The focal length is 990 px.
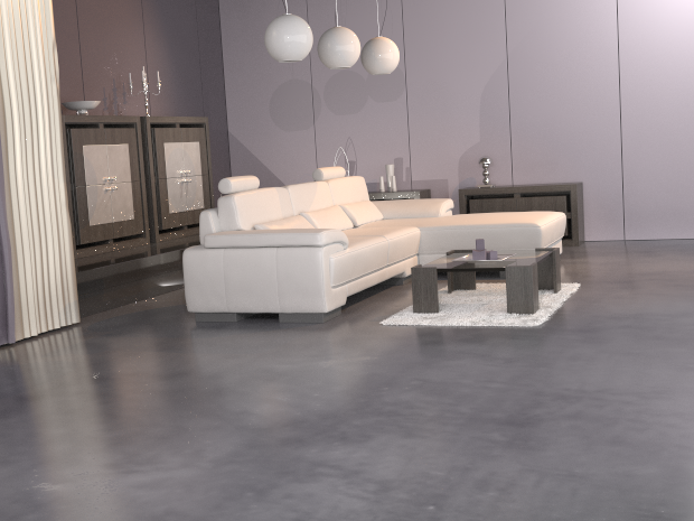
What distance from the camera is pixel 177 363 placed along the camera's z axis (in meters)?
4.82

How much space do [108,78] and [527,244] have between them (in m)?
3.91

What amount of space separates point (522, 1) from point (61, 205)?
506 centimetres

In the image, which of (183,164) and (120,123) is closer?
(120,123)

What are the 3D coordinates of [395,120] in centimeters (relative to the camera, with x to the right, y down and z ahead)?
(48, -138, 979)

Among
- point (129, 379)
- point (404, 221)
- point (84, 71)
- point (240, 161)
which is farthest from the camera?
point (240, 161)

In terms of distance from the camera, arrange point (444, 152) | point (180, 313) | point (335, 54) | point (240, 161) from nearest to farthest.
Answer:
1. point (180, 313)
2. point (335, 54)
3. point (444, 152)
4. point (240, 161)

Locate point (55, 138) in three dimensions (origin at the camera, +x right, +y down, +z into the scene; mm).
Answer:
(-1777, -744, 5974)

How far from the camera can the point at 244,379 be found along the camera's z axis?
440 centimetres

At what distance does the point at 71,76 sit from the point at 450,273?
365cm

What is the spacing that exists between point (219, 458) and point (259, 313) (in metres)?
2.98

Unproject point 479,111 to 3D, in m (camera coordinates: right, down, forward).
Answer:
(1.26, -1.42, 9.48)

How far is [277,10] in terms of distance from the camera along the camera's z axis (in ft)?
33.1

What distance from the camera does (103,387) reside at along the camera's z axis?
4.40 metres

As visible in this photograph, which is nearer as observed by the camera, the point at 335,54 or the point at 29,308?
the point at 29,308

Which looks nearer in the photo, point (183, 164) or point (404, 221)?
point (404, 221)

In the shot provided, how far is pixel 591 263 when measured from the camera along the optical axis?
7.65m

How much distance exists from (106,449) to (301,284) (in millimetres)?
2404

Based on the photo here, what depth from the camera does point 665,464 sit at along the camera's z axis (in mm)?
2973

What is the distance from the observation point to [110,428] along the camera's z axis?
12.1ft

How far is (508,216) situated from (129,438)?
4453mm

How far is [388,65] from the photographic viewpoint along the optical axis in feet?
25.4

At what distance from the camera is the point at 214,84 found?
10.2 metres
